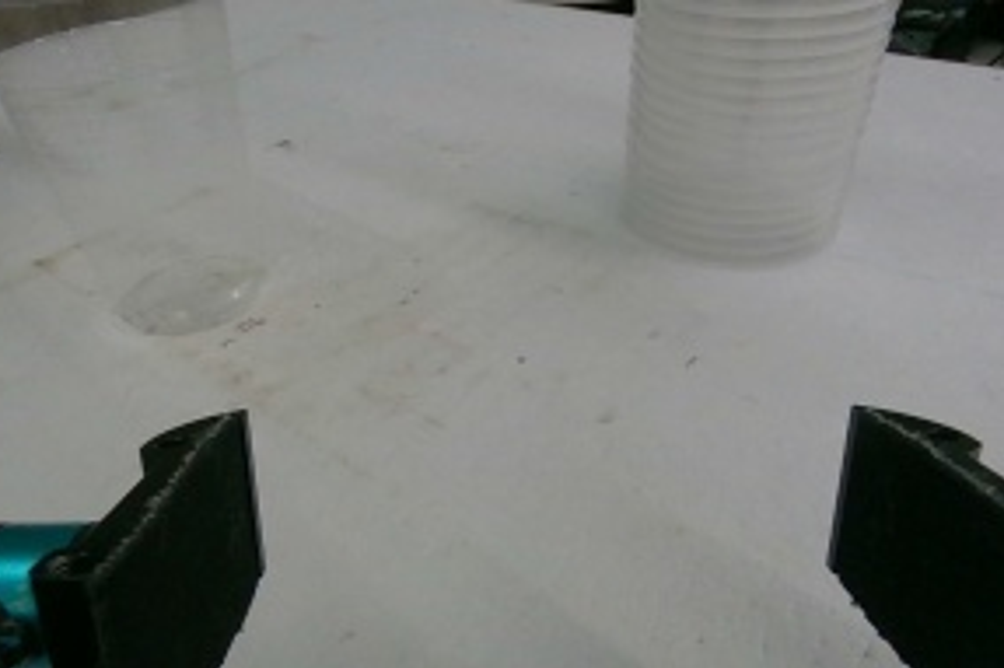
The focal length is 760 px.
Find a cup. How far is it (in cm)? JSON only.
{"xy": [757, 68], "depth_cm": 19.6}
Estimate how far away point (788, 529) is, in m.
0.156
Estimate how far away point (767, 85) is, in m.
0.198
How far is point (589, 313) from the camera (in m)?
0.220
